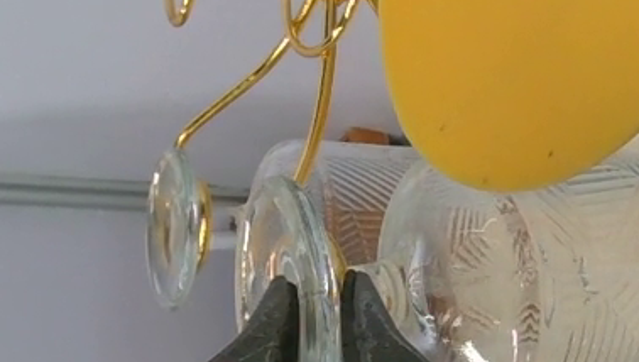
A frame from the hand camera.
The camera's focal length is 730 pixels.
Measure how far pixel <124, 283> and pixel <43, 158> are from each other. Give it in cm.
Approx. 18.5 centimetres.
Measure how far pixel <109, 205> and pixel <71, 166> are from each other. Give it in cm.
Approx. 8.0 centimetres.
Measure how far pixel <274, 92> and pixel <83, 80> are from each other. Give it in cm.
Approx. 18.1 centimetres.
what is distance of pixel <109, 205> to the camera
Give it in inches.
Approx. 36.9 inches.
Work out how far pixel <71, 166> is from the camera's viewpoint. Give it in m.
Approx. 0.878 metres.
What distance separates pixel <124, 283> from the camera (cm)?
Approx. 92.0 centimetres.
